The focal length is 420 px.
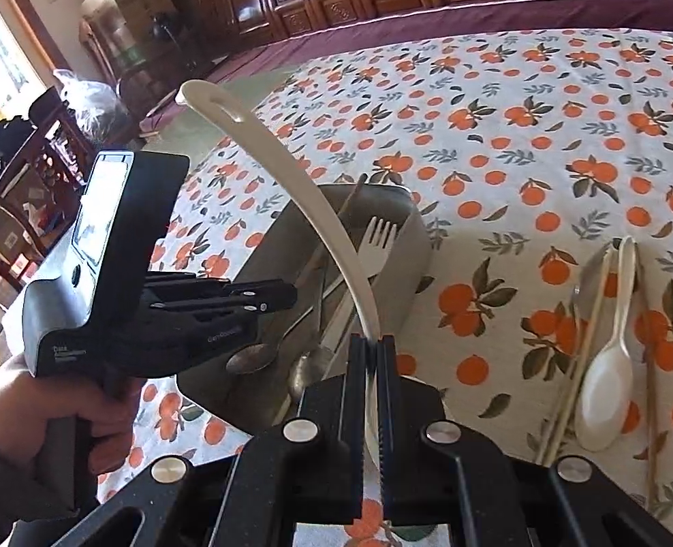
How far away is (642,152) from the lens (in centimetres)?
29.5

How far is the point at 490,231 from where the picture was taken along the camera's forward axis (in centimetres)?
32.0

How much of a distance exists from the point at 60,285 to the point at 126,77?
181.8 centimetres

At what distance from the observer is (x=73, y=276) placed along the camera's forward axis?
7.18 inches

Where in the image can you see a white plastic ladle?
(291, 189)

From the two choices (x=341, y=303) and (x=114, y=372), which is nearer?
(x=114, y=372)

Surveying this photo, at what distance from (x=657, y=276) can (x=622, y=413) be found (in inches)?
4.24

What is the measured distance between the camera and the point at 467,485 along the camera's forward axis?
6.4cm

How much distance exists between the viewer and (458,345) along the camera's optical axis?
0.888 feet

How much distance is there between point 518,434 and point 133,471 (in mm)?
309

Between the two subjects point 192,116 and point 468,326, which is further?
point 192,116

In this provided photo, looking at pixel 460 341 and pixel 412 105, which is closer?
pixel 460 341

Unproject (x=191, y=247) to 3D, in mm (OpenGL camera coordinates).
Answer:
(-182, 30, -501)

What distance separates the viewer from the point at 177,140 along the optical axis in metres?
0.829

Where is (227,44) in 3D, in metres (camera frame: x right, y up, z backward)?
(-0.554, 1.104, -1.787)

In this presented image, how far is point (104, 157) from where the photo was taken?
0.676 ft

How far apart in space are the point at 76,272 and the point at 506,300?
10.46 inches

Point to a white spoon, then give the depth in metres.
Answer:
(608, 387), 0.190 metres

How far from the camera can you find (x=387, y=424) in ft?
0.283
